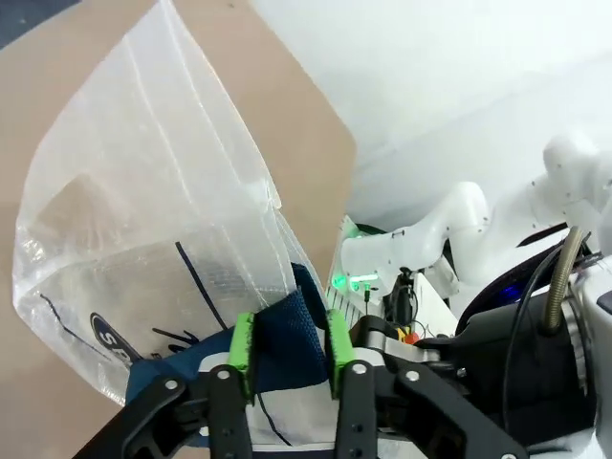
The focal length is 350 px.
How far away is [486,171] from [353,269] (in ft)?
3.146

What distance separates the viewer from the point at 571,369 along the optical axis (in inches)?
4.14

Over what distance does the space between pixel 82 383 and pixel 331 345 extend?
0.916ft

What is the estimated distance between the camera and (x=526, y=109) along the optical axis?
3.741ft

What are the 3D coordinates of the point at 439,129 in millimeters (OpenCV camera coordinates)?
(560, -440, 1337)

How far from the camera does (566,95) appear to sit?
40.53 inches

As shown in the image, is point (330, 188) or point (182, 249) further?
point (330, 188)

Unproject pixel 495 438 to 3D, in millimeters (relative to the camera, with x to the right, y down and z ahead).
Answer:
(47, 51, 67)

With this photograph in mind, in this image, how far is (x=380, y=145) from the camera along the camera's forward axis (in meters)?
1.483

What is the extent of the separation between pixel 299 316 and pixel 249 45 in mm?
631

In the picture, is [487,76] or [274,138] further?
[487,76]

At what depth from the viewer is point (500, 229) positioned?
2.172ft

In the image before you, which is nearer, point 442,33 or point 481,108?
point 442,33

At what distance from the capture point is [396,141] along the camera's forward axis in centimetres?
144.0

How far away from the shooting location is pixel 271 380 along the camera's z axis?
150 millimetres

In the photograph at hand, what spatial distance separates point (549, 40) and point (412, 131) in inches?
27.85

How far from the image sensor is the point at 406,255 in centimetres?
82.1
